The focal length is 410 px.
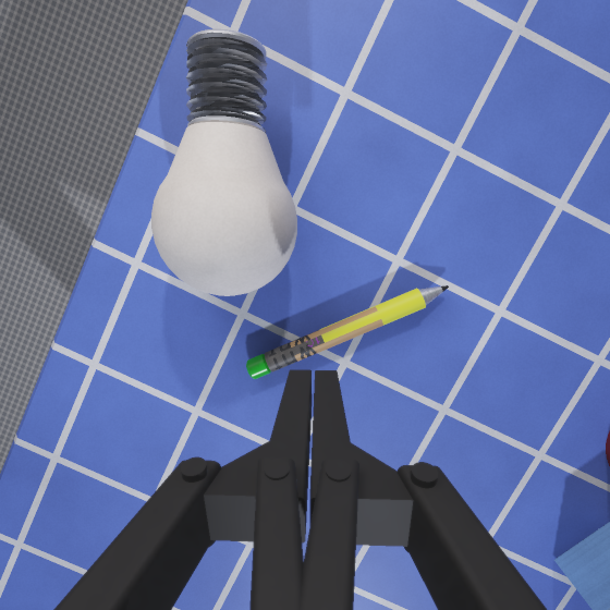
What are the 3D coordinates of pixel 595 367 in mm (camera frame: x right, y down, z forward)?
(122, 26, 170)

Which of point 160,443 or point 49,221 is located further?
point 49,221

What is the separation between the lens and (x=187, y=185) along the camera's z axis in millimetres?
117

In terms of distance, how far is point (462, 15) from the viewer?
0.491 feet

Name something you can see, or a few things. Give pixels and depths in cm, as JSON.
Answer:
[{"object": "bulb", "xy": [224, 175], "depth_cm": 11.7}, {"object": "pen", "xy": [342, 331], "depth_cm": 16.0}]

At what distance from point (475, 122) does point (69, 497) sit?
0.764 ft

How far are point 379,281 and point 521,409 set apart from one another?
0.08 m

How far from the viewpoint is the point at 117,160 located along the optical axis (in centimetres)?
96.9

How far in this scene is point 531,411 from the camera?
17.3 cm

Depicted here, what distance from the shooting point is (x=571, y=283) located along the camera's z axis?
16.5cm

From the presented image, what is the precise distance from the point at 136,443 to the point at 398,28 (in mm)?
198

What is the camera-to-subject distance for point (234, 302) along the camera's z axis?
0.548ft

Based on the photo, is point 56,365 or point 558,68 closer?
point 558,68

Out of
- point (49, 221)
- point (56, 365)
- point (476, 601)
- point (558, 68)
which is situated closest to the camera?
point (476, 601)

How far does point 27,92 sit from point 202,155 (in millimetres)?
1128

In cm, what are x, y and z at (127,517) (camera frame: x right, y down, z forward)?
(-8.0, 9.6, 18.3)

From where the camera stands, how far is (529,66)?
0.499 feet

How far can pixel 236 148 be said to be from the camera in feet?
0.40
